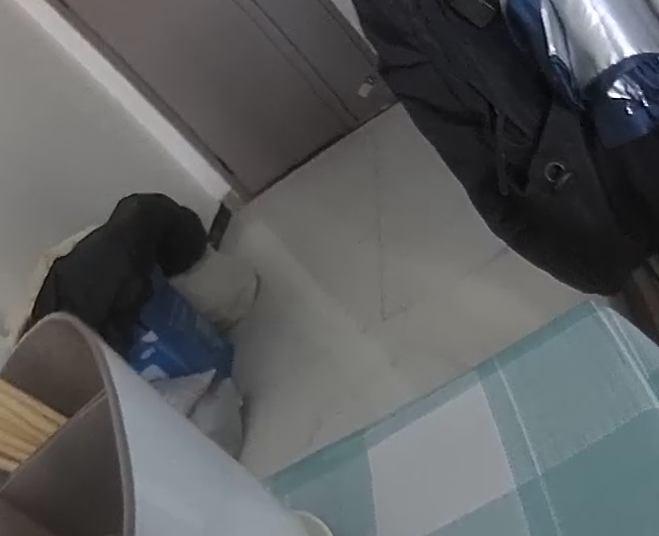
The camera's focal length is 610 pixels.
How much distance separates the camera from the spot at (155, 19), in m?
2.298
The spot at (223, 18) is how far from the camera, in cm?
229.7
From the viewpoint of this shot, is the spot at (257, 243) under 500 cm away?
yes
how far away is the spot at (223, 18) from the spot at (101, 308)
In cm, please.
155.6
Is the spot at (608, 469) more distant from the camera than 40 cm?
no
